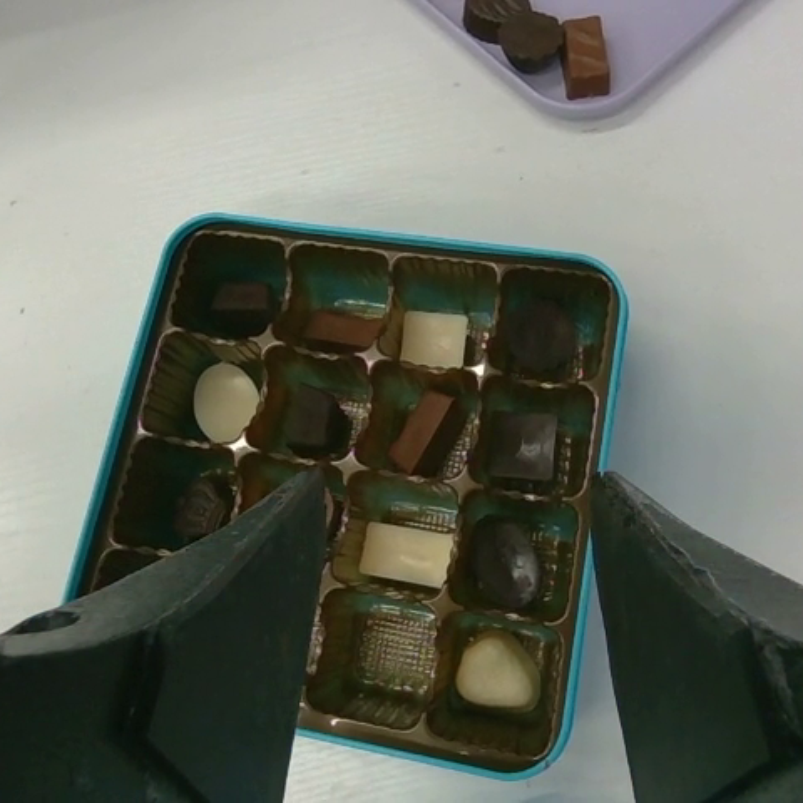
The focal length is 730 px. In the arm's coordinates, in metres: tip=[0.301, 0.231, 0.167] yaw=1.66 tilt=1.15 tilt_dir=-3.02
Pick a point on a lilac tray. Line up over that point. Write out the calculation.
Lilac tray: at (666, 40)
Going straight down, the gripper lands at: (485, 537)
Offset right in the image ≈ 0.091 m
Offset up in the image ≈ 0.238 m
Image right, in the arm's axes = (cos(yaw), sin(yaw)) = (cos(1.66), sin(1.66)) = (-0.089, 0.996)
Image up, in the arm's axes = (-sin(yaw), cos(yaw)) = (-0.996, -0.089)
Move = offset right × image right + offset up × image up = 0.091 × (-0.089, 0.996) + 0.238 × (-0.996, -0.089) = (-0.245, 0.069) m
Goal = tip + move = (0.301, 0.231) + (-0.245, 0.069) = (0.056, 0.300) m
Length of the move = √((-0.245)² + 0.069²) = 0.255 m
Lined up before the move (within 0.02 m)? 0.255 ≥ 0.02, so no
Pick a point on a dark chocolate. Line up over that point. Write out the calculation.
Dark chocolate: at (504, 552)
Going straight down, the gripper lands at: (485, 537)
Offset right in the image ≈ 0.008 m
Offset up in the image ≈ -0.006 m
Image right, in the arm's axes = (cos(yaw), sin(yaw)) = (cos(1.66), sin(1.66)) = (-0.089, 0.996)
Image up, in the arm's axes = (-sin(yaw), cos(yaw)) = (-0.996, -0.089)
Move = offset right × image right + offset up × image up = 0.008 × (-0.089, 0.996) + (-0.006) × (-0.996, -0.089) = (0.005, 0.009) m
Goal = tip + move = (0.301, 0.231) + (0.005, 0.009) = (0.306, 0.240) m
Length of the move = √(0.005² + 0.009²) = 0.010 m
Lined up before the move (within 0.02 m)? 0.010 < 0.02, so yes
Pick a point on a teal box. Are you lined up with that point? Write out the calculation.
Teal box: at (256, 276)
Going straight down, the gripper lands at: (485, 537)
Offset right in the image ≈ -0.095 m
Offset up in the image ≈ 0.109 m
Image right, in the arm's axes = (cos(yaw), sin(yaw)) = (cos(1.66), sin(1.66)) = (-0.089, 0.996)
Image up, in the arm's axes = (-sin(yaw), cos(yaw)) = (-0.996, -0.089)
Move = offset right × image right + offset up × image up = -0.095 × (-0.089, 0.996) + 0.109 × (-0.996, -0.089) = (-0.100, -0.104) m
Goal = tip + move = (0.301, 0.231) + (-0.100, -0.104) = (0.201, 0.127) m
Length of the move = √((-0.100)² + (-0.104)²) = 0.144 m
Lined up (within 0.02 m)? 0.144 ≥ 0.02, so no
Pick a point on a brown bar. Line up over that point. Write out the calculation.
Brown bar: at (588, 59)
Going straight down, the gripper lands at: (485, 537)
Offset right in the image ≈ 0.050 m
Offset up in the image ≈ 0.218 m
Image right, in the arm's axes = (cos(yaw), sin(yaw)) = (cos(1.66), sin(1.66)) = (-0.089, 0.996)
Image up, in the arm's axes = (-sin(yaw), cos(yaw)) = (-0.996, -0.089)
Move = offset right × image right + offset up × image up = 0.050 × (-0.089, 0.996) + 0.218 × (-0.996, -0.089) = (-0.222, 0.030) m
Goal = tip + move = (0.301, 0.231) + (-0.222, 0.030) = (0.079, 0.261) m
Length of the move = √((-0.222)² + 0.030²) = 0.224 m
Lined up before the move (within 0.02 m)? 0.224 ≥ 0.02, so no
